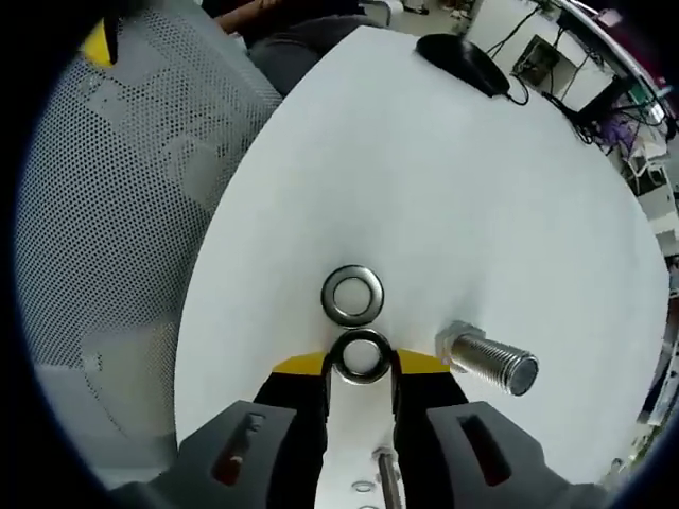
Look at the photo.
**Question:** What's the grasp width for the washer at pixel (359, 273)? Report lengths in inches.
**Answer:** roughly 1.5 inches

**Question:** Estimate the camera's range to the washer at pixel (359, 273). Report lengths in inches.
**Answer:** It's about 5.3 inches away.

